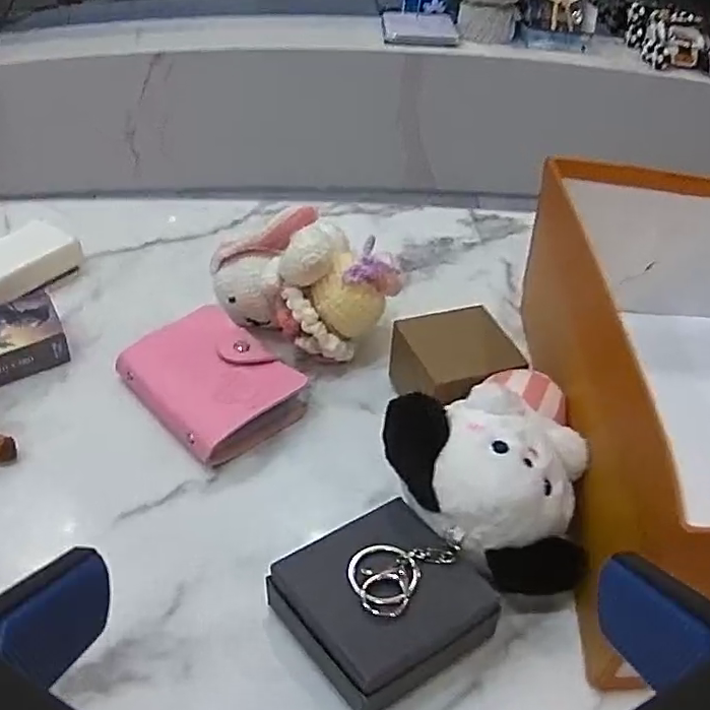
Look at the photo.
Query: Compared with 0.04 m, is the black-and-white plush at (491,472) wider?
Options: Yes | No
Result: Yes
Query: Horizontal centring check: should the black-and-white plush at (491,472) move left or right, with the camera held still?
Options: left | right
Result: left
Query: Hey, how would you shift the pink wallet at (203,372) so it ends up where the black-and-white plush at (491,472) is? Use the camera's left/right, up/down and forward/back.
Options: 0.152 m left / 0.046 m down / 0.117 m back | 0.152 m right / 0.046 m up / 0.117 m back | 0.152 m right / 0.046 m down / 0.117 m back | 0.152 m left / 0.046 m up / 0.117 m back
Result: 0.152 m right / 0.046 m down / 0.117 m back
